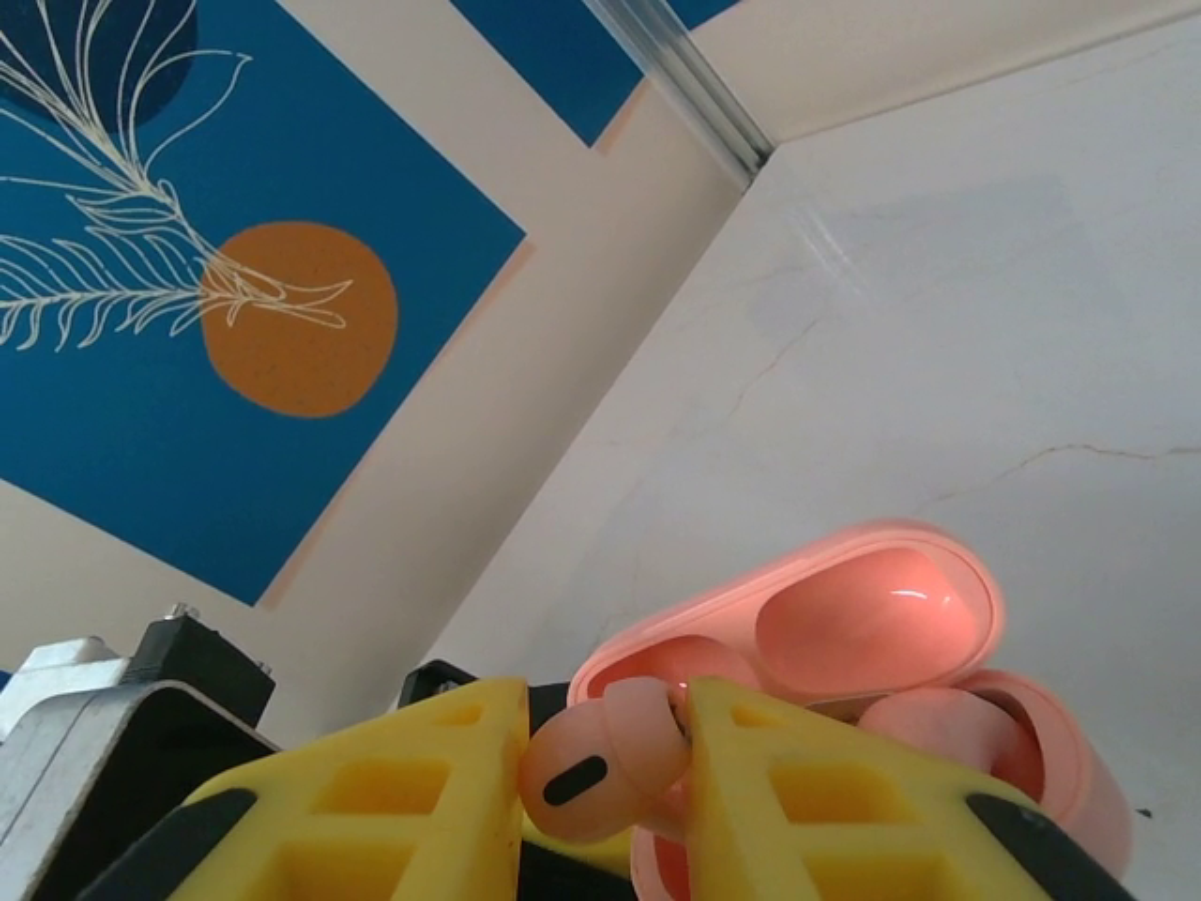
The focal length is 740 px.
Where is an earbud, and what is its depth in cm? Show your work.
Pixel: (597, 774)
Opposite edges: (597, 701), (611, 835)
Size in the image = √((611 - 597)² + (835 - 701)²) = 135 px
Actual size ≈ 1.5 cm
Distance = focal length × actual size / size in the image = 740 × 1.5 / 135 = 8.2 cm
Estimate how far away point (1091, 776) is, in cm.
7.8
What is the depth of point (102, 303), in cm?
54.2
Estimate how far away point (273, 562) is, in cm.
62.3
